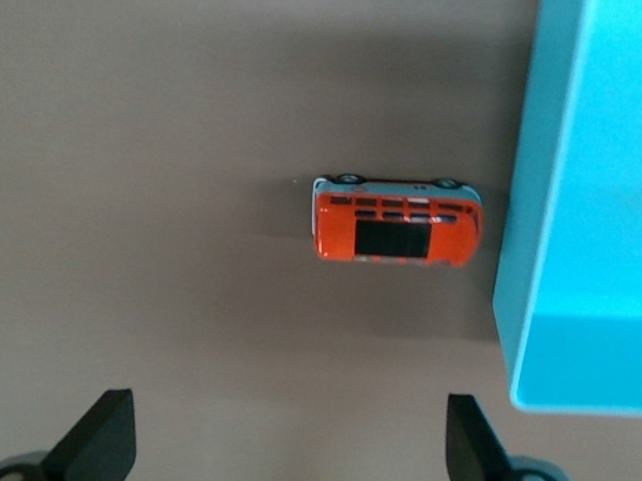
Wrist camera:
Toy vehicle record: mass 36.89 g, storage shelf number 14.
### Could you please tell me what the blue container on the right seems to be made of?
It seems to be made of plastic.

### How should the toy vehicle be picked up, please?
Gently, by its opposite sides.

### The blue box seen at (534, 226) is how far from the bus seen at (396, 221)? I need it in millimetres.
approximately 87 mm

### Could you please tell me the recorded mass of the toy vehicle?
The recorded mass of the toy vehicle is 36.89 g.

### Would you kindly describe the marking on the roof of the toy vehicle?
The orange roof has a large dark rectangular panel with rows of small dark bars beside it.

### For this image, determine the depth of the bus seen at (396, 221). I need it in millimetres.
approximately 352 mm

